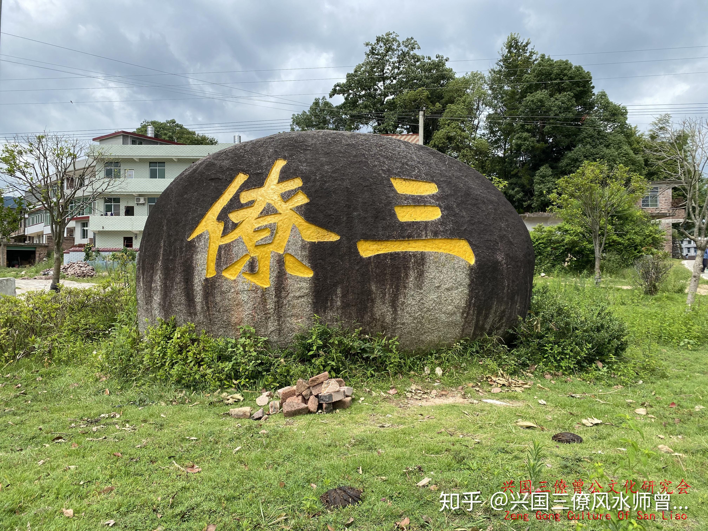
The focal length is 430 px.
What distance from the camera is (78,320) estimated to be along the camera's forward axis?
283 inches

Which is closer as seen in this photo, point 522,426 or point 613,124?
point 522,426

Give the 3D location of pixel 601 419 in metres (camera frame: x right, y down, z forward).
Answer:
(2.47, 1.54, 4.33)

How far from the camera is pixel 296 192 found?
5.61m

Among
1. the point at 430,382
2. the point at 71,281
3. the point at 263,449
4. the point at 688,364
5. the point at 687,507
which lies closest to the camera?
the point at 687,507

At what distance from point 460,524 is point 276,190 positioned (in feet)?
14.1

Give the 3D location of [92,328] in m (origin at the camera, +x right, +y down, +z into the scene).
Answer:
(-4.36, 1.06, 7.23)

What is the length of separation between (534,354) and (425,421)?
8.25ft

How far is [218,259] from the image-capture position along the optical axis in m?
5.53

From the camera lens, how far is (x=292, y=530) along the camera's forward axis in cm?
256

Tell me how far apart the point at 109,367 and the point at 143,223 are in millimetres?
27538

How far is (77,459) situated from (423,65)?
34.0m

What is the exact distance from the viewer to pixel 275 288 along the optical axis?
5.40 m

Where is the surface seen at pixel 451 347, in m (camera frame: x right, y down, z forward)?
(1.29, 1.09, 5.73)

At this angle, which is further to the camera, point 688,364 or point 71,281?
point 71,281

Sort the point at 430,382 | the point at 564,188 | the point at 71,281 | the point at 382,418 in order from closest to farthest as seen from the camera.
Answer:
the point at 382,418
the point at 430,382
the point at 564,188
the point at 71,281

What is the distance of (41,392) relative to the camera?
521 centimetres

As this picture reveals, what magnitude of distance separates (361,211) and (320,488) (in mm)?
3450

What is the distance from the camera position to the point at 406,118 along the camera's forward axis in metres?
31.1

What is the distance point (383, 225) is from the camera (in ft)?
18.4

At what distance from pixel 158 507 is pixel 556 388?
4.51 metres

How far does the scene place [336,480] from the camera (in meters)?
3.08

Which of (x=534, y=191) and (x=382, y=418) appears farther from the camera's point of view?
(x=534, y=191)
